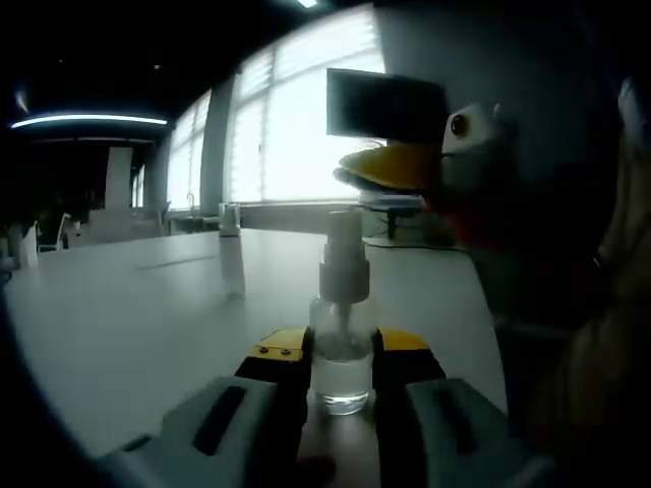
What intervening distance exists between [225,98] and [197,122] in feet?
2.903

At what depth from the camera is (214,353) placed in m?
0.141

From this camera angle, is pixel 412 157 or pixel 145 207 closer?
pixel 412 157

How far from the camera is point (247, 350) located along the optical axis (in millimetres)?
153

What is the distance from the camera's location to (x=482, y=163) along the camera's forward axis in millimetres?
126

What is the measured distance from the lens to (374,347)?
0.304 ft

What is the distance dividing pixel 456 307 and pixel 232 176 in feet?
7.584

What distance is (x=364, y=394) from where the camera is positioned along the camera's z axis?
0.304 ft

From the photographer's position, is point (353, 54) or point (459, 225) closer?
point (459, 225)

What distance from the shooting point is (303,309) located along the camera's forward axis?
0.238 metres

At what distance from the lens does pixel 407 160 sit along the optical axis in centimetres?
12.9

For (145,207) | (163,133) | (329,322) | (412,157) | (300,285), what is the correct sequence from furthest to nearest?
(145,207), (163,133), (300,285), (412,157), (329,322)

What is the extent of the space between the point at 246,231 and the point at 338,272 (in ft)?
3.613

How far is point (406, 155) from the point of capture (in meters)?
0.128

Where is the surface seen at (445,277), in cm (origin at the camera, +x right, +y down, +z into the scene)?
(19.9, 7.1, 33.4)

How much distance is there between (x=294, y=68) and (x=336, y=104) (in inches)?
48.28

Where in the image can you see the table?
(122, 305)

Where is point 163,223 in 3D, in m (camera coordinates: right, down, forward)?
(-2.047, -0.163, 2.061)
